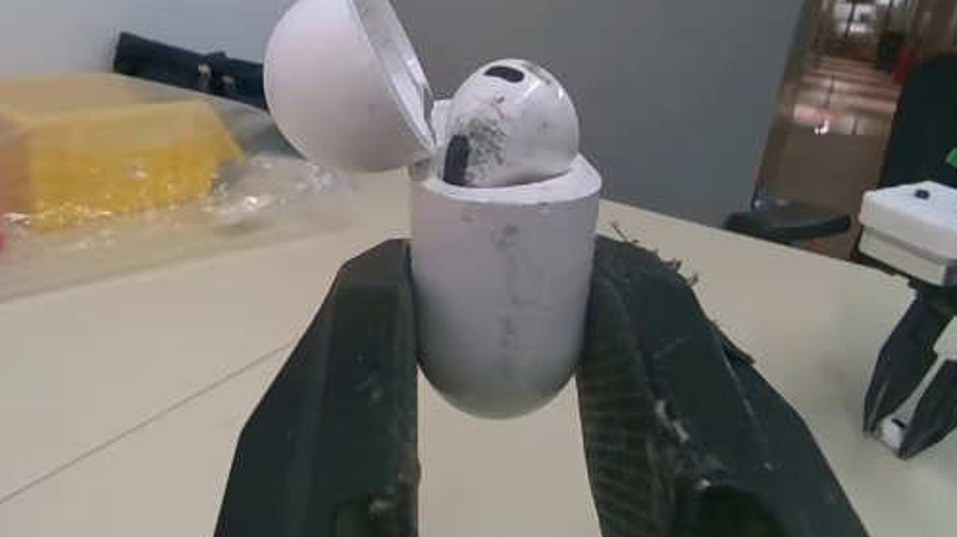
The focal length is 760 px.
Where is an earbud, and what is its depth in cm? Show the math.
Pixel: (513, 124)
Edge pixels: (447, 123), (578, 123)
Size in pixels = 578 − 447 = 131 px
Real size ≈ 1.4 cm
Distance from the camera = focal length × real size ÷ size in pixels = 760 × 1.4 ÷ 131 = 8.1 cm
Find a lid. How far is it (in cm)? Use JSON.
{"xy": [349, 99], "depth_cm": 7.4}
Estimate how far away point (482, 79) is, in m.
0.080
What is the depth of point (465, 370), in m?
0.082
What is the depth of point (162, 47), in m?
0.729
